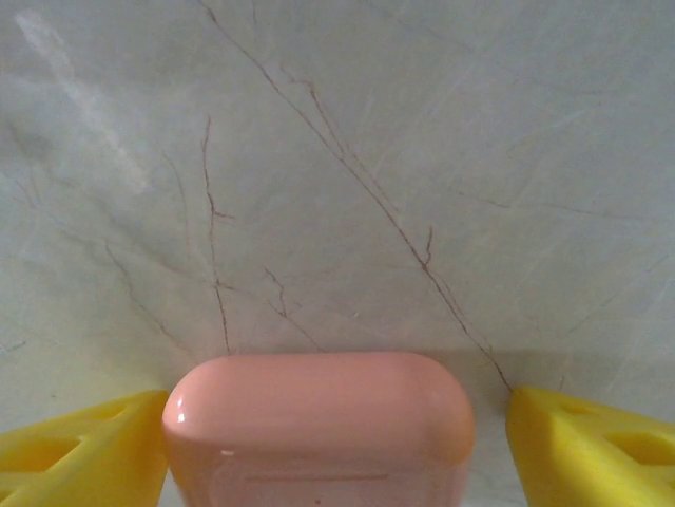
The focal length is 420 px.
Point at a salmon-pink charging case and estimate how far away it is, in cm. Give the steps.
Pixel: (360, 428)
Endpoints: (164, 429), (474, 429)
Span in pixels = 474 - 164 = 310 px
Physical span ≈ 5.8 cm
Depth = focal length * physical span / span in pixels = 420 * 5.8 / 310 = 7.9 cm
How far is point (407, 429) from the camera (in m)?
0.07
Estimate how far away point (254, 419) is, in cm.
7.3
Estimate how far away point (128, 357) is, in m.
0.09
